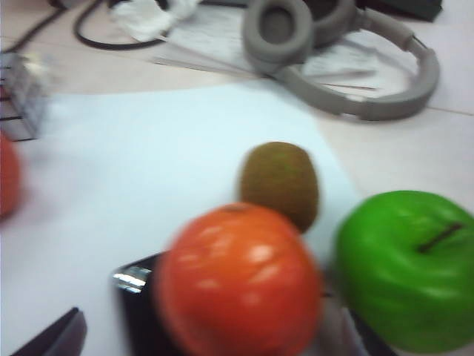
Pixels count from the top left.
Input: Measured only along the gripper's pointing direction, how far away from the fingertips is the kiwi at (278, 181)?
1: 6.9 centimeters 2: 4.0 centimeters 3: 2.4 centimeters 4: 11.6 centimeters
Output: 4
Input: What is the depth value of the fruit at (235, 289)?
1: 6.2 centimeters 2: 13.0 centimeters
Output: 2
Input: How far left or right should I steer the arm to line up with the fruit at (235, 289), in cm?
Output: 0.6 centimeters right.
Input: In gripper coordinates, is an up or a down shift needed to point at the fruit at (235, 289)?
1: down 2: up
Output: 1
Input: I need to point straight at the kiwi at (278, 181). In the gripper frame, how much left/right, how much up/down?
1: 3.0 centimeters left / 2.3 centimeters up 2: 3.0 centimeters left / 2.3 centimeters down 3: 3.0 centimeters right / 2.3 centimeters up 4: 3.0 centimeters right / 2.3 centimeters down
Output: 4
